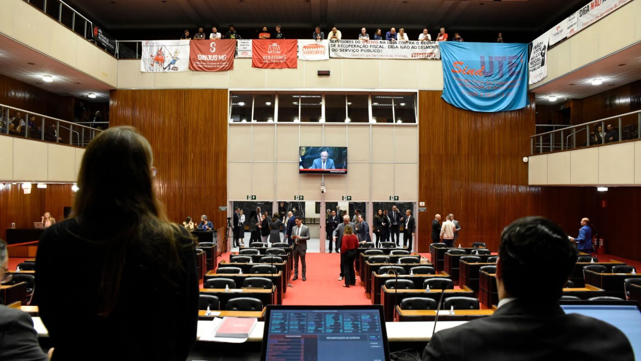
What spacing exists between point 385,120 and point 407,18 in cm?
592

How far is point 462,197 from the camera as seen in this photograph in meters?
15.4

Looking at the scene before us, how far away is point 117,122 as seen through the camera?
608 inches

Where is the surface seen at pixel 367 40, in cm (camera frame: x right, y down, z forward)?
(194, -572, 1536)

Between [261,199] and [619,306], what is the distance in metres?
13.8

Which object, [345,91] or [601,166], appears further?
[345,91]

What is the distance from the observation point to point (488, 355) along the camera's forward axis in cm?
104

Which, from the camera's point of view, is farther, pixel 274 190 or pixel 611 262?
pixel 274 190

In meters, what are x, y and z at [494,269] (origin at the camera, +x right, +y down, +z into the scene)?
(3.93, 2.01, 8.48)

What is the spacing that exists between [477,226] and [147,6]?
17113mm

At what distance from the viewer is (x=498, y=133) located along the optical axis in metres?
15.5

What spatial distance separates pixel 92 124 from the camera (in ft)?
55.8

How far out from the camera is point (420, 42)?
50.0 ft

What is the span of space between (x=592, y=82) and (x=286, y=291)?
13.6 m

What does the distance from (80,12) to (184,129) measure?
778 cm

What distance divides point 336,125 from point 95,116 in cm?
1092

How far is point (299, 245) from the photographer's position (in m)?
10.8

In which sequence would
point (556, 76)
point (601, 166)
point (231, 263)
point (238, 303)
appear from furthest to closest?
1. point (556, 76)
2. point (601, 166)
3. point (231, 263)
4. point (238, 303)

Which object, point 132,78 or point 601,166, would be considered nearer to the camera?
point 601,166

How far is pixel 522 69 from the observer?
15289 millimetres

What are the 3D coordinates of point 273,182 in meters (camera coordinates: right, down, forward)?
(-1.94, 0.09, 15.33)

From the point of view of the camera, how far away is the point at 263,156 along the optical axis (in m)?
15.3

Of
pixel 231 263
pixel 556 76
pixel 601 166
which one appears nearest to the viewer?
pixel 231 263
